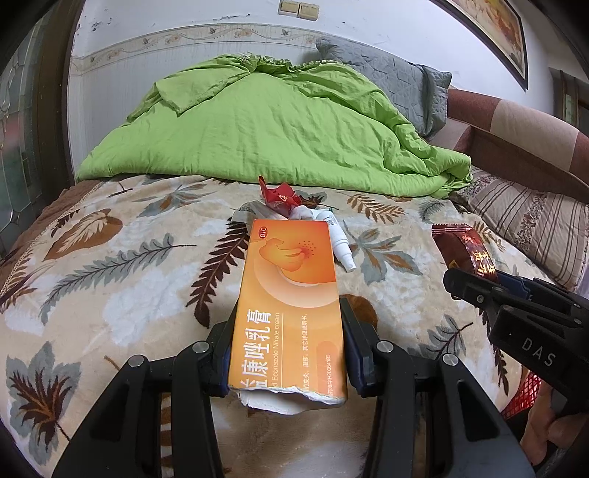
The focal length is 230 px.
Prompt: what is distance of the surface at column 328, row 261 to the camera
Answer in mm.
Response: approximately 116 mm

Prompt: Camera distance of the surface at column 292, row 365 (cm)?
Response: approximately 7.7 cm

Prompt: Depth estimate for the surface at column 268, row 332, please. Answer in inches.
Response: approximately 3.4 in

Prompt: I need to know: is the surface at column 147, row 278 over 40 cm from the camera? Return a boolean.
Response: false

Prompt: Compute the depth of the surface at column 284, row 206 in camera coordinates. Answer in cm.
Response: approximately 29.9 cm

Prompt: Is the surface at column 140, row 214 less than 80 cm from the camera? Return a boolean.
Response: true

